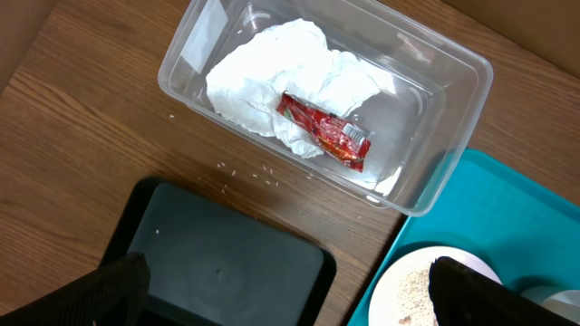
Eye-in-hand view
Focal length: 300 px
Judging by eye, the plate located at column 383, row 298 is 39.1 centimeters from the camera.
To face the plate located at column 383, row 298 head-on, the hand should translate 12.3 centimeters to the right and 26.1 centimeters down.
